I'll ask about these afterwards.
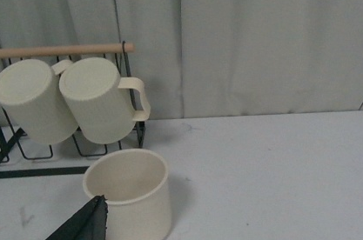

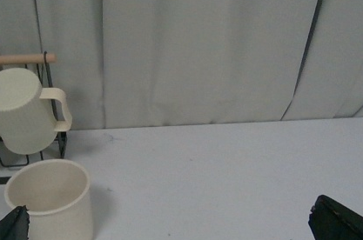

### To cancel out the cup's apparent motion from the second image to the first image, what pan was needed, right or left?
Right.

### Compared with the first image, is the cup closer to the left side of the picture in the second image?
Yes.

